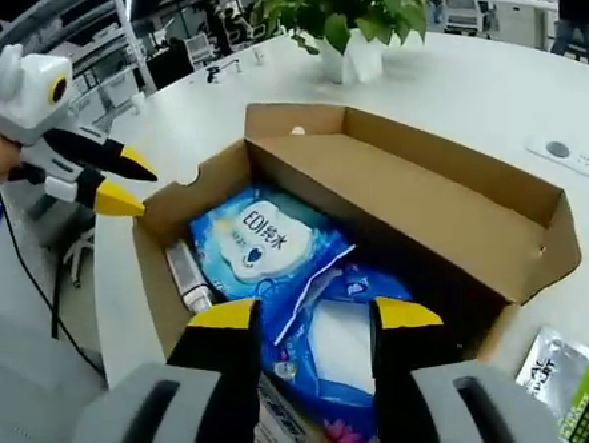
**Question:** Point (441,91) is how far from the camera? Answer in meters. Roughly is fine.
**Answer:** 0.44 m

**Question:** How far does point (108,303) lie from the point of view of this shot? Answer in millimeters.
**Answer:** 303 mm

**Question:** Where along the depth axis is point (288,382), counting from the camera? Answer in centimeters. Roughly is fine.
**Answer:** 15 cm

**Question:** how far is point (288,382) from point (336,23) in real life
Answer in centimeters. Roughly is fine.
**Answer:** 50 cm

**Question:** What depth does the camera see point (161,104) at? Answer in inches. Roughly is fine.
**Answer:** 40 in

